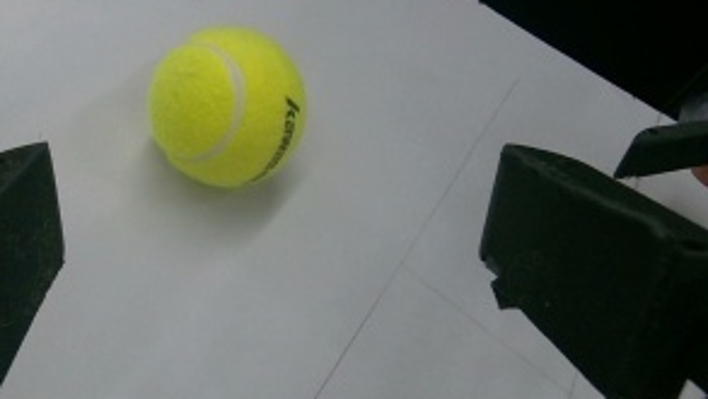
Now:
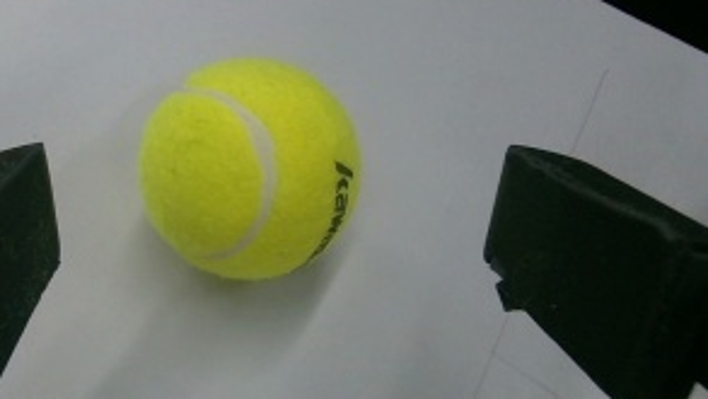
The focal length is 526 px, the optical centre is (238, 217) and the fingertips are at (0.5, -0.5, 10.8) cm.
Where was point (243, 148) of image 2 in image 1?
[224, 79]
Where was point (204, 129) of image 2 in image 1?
[198, 66]
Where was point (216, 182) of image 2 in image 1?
[204, 101]
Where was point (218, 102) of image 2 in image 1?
[209, 50]
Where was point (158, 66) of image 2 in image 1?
[163, 44]
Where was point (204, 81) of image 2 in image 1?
[201, 37]
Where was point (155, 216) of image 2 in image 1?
[158, 130]
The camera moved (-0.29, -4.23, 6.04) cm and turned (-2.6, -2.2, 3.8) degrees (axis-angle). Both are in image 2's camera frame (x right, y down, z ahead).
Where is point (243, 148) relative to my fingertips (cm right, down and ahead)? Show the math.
In image 1: (224, 79)
Lens distortion: small
With the camera's turn undone = (224, 79) rotated by (2.6, 2.2, -3.8) degrees = (234, 54)
Shift in y = 54 - 148 = -94 px
Pixels from centre = 54 - 217 = -163 px
Depth = (focal length * move down - pixels from centre * move ahead) / shift = (526 * (-4.23) - (-163) * 6.04) / (-94) = (-2224.98 - (-984.52)) / (-94) = -1240.46 / (-94) = 13.2 cm
Right of the camera = (x - centre x) * depth / focal length = (243 - 238) * 13.2 / 526 = 0.1 cm
Down from the camera = (y - centre y) * depth / focal length = (148 - 217) * 13.2 / 526 = -1.7 cm
From the fingertips = (right, down, depth) - fingertips = (0.1, -1.7, 13.2) - (0.5, -0.5, 10.8) = (-0.4, -1.2, 2.4) cm
Would the fingertips close on that exact spot? no
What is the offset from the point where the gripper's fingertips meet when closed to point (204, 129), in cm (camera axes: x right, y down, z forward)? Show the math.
In image 1: (198, 66)
Lens distortion: small
With the camera's turn undone = (198, 66) rotated by (2.6, 2.2, -3.8) degrees = (207, 43)
Shift in y = 43 - 129 = -86 px
Pixels from centre = 43 - 217 = -174 px
Depth = (focal length * move down - pixels from centre * move ahead) / shift = (526 * (-4.23) - (-174) * 6.04) / (-86) = (-2224.98 - (-1050.96)) / (-86) = -1174.02 / (-86) = 13.7 cm
Right of the camera = (x - centre x) * depth / focal length = (204 - 238) * 13.7 / 526 = -0.9 cm
Down from the camera = (y - centre y) * depth / focal length = (129 - 217) * 13.7 / 526 = -2.3 cm
From the fingertips = (right, down, depth) - fingertips = (-0.9, -2.3, 13.7) - (0.5, -0.5, 10.8) = (-1.4, -1.8, 2.9) cm
Would the fingertips close on that exact spot? no
